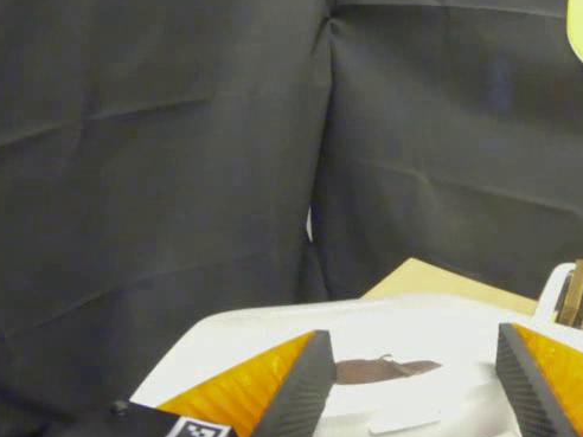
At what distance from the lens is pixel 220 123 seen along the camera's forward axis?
0.763m

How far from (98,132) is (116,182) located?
0.386ft

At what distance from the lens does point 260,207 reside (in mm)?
891

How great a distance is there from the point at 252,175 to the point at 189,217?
17.9 centimetres

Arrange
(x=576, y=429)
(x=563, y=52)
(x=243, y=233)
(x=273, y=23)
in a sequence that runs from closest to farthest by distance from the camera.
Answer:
(x=576, y=429)
(x=563, y=52)
(x=273, y=23)
(x=243, y=233)

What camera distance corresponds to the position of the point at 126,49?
597mm

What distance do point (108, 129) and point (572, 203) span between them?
89.6 centimetres

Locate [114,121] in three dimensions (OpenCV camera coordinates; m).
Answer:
(-0.352, -0.189, 0.649)

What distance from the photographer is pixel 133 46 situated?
602 millimetres

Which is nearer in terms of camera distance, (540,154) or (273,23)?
(540,154)

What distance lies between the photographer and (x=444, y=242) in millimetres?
788

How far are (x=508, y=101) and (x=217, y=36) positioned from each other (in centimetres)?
59.3

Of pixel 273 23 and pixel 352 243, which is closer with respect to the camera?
pixel 273 23

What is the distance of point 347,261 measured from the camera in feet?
3.330

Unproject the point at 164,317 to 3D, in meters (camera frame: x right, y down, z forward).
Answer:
(-0.326, 0.276, 0.871)

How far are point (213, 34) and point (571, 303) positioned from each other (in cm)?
79.6

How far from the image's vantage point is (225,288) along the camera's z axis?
933 millimetres

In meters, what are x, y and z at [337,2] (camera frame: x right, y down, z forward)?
(0.073, -0.565, 0.747)

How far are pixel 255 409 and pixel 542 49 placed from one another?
28.14 inches

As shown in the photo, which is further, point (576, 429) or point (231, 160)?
point (231, 160)

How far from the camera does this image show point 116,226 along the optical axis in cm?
73.8

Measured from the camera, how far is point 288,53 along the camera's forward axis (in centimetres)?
76.1

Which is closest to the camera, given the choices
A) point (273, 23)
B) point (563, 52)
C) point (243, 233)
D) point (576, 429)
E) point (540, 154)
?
point (576, 429)
